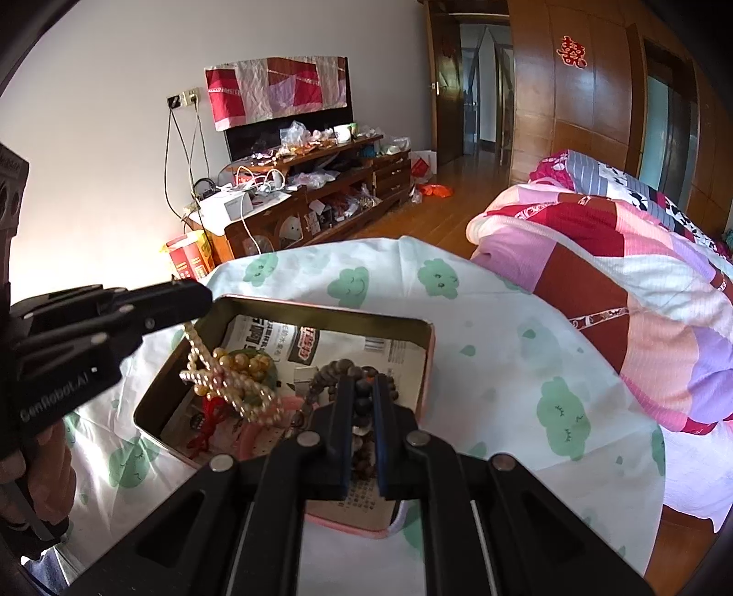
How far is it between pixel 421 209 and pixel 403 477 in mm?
1988

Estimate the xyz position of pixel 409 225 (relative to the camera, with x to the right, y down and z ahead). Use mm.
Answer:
(320, -541, 1667)

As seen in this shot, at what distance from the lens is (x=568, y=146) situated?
166.7 centimetres

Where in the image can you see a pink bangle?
(247, 438)

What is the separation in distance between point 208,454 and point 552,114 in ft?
9.868

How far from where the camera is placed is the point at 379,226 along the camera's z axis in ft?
5.458

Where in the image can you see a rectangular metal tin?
(423, 361)

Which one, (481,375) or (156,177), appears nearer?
(481,375)

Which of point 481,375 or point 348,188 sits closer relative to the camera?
point 481,375

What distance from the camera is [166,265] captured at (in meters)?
1.109

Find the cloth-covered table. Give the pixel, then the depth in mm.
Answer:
(495, 366), 204 mm

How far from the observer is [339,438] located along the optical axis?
83 millimetres

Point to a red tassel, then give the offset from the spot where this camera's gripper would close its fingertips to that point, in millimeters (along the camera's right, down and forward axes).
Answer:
[208,422], offset (-109, 43, 41)

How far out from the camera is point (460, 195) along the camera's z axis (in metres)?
2.079

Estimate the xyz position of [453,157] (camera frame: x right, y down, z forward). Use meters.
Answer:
(1.193, -1.919, 2.965)

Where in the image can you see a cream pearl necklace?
(220, 385)

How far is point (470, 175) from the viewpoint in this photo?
253.2cm

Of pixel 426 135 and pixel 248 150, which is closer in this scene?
pixel 248 150

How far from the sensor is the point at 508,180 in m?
2.460

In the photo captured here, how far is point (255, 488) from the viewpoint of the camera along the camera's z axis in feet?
0.207

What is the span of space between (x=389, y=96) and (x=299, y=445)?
8.224ft
